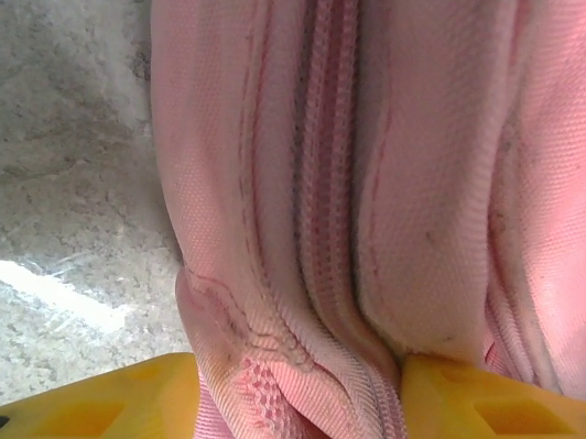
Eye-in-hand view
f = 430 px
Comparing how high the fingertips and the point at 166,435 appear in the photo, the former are higher.
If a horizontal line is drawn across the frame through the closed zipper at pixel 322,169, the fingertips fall below it.
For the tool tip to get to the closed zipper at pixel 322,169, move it 5 mm to the right, 44 mm up and 6 mm forward.
